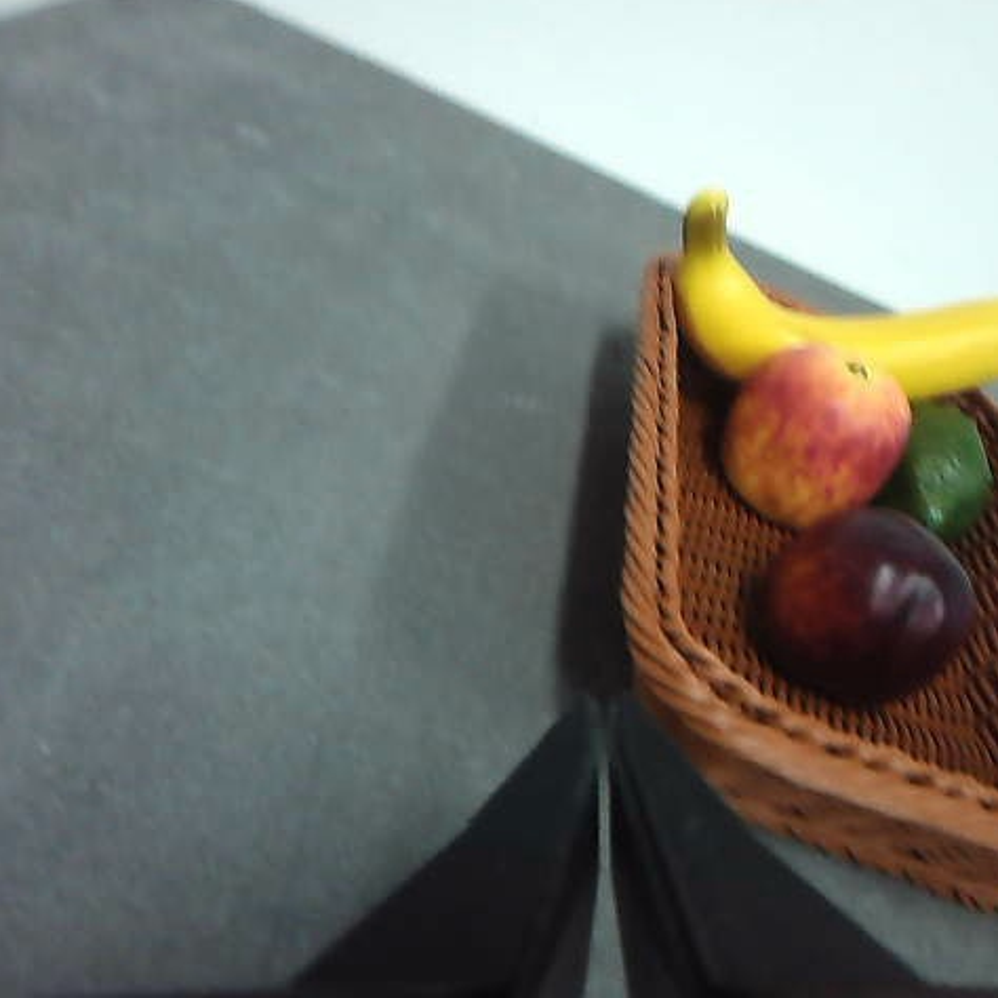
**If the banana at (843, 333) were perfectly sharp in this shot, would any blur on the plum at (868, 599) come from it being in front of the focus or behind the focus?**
in front of the focus

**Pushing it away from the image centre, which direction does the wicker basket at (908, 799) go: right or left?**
right

